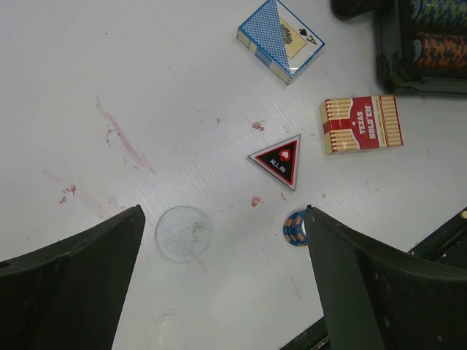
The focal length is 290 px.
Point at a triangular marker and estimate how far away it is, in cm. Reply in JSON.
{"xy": [278, 160], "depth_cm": 34.3}
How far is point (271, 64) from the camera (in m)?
0.350
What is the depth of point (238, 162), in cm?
34.4
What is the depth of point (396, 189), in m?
0.361
